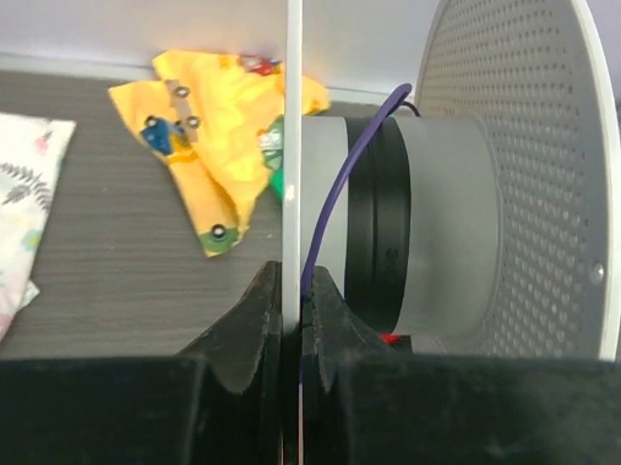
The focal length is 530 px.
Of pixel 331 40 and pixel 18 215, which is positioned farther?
pixel 331 40

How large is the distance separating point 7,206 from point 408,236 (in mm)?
521

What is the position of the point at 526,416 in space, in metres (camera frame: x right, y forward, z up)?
(0.013, 0.032, -0.011)

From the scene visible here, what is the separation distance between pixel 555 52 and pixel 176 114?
59.6 cm

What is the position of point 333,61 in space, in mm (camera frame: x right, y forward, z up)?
(33, 744, 243)

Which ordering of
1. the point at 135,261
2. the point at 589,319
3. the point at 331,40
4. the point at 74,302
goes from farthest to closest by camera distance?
the point at 331,40
the point at 135,261
the point at 74,302
the point at 589,319

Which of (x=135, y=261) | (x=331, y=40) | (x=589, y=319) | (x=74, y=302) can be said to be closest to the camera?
(x=589, y=319)

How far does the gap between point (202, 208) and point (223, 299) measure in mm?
109

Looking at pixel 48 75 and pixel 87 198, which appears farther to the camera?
pixel 48 75

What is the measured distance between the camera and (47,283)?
55.1 centimetres

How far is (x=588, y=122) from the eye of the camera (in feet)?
0.379

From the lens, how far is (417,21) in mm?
688

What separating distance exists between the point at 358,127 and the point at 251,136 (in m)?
0.517

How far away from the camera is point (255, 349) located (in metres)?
0.084

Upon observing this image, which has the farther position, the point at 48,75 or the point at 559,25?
the point at 48,75

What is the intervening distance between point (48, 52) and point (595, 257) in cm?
70.2

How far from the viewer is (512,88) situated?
15.2cm

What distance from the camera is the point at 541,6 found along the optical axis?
0.133 meters

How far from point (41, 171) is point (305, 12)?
0.365m

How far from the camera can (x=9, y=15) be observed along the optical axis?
59.2 centimetres

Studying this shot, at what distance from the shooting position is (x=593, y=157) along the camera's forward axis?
0.114 metres

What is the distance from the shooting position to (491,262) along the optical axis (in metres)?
0.165

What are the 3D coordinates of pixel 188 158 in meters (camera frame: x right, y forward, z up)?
(-0.150, 0.640, 0.091)
